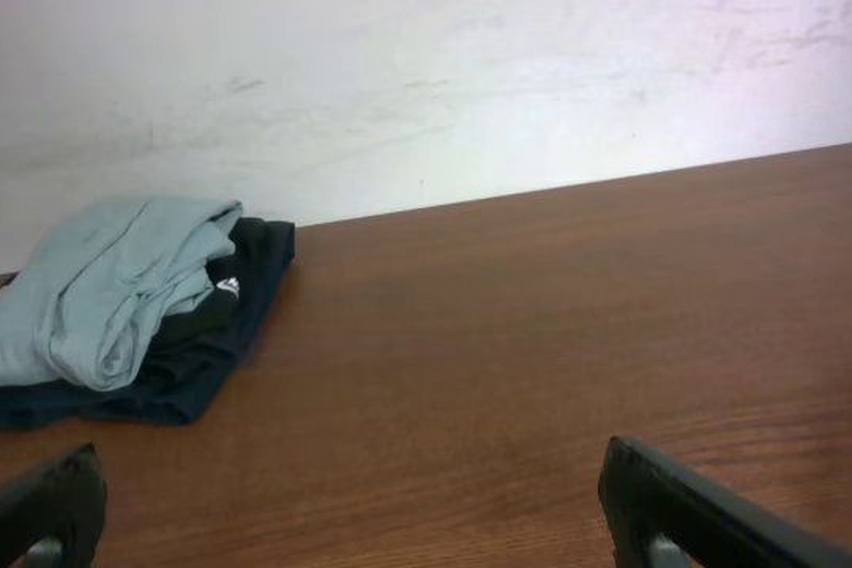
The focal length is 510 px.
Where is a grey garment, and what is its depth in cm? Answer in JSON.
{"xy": [114, 275], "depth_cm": 38.9}
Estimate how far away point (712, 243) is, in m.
0.478
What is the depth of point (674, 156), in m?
0.636
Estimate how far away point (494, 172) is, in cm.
62.0
